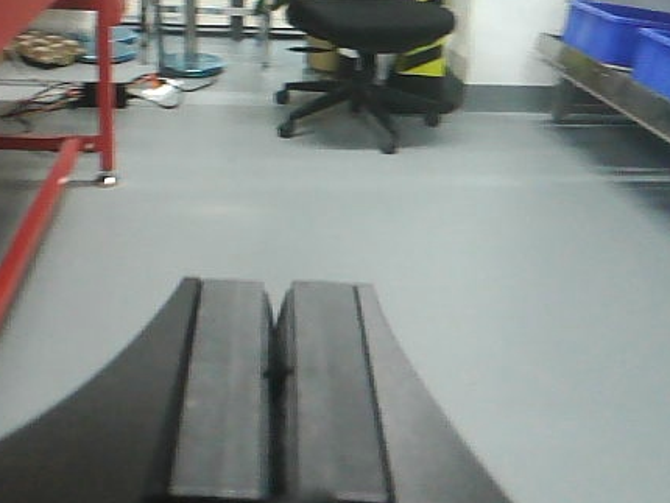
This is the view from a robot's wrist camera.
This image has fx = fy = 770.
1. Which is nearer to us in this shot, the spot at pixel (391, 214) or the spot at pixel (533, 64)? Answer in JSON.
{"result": "spot at pixel (391, 214)"}
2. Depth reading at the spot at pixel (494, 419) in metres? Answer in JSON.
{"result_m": 1.51}
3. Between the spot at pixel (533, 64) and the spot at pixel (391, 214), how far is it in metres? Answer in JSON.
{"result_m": 1.14}
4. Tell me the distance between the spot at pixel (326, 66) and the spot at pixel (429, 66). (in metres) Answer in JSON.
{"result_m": 0.54}
